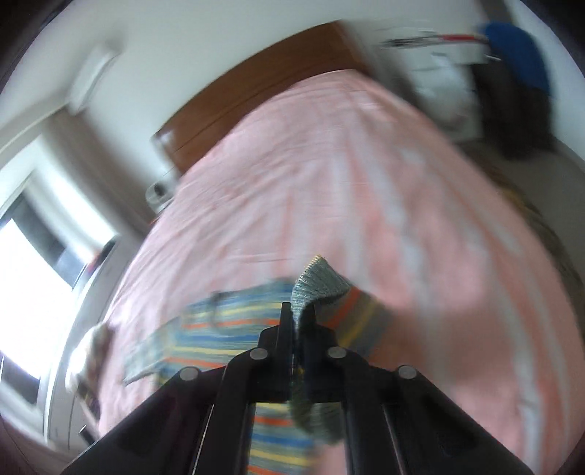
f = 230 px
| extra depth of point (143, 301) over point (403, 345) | 413 millimeters |
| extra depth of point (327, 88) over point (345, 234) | 634 millimeters |
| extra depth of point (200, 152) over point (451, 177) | 1224 millimeters |
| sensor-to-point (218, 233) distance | 674 millimeters |
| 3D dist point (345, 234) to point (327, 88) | 1087 millimeters |
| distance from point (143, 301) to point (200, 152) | 1395 millimeters |
